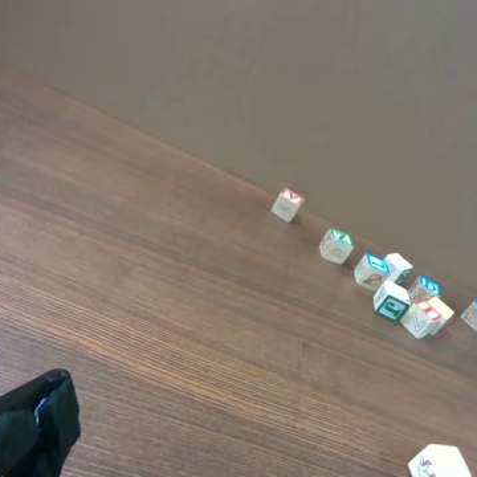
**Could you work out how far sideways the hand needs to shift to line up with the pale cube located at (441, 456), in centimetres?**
right: 11.0

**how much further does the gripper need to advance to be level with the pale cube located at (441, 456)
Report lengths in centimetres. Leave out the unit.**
13.8

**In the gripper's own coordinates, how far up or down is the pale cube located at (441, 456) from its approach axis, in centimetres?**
down: 20.4

